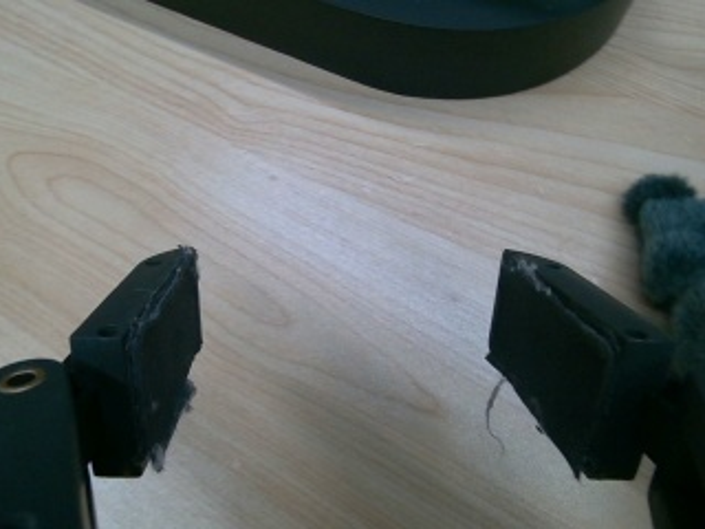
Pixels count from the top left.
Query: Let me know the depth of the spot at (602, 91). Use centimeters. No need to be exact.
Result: 18 centimeters
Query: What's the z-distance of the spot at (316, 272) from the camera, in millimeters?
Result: 148 millimeters
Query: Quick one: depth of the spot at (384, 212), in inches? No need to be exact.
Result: 6 inches
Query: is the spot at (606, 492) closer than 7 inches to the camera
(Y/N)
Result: Y
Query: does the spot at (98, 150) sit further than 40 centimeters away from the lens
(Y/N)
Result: N
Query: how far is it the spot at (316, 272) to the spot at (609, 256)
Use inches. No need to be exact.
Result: 3 inches
